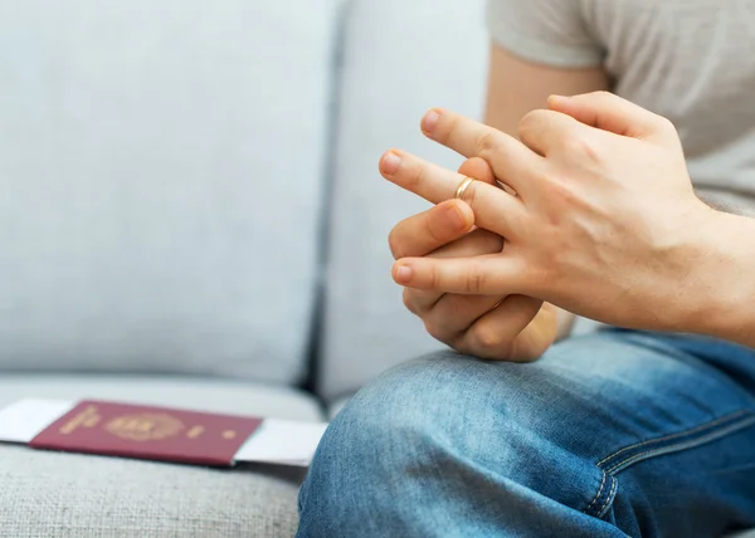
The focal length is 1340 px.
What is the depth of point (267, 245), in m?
1.00
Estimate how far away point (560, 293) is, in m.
0.59
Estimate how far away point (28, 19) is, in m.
0.98
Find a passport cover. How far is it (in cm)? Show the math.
Location: (147, 433)
Edges: (37, 435), (248, 438)
Apparent size = √((248 − 37)² + (438 − 435)²) = 211 px
Real size ≈ 12.2 cm
Distance from the camera = focal length × real size ÷ apparent size = 1340 × 12.2 ÷ 211 = 77.5 cm
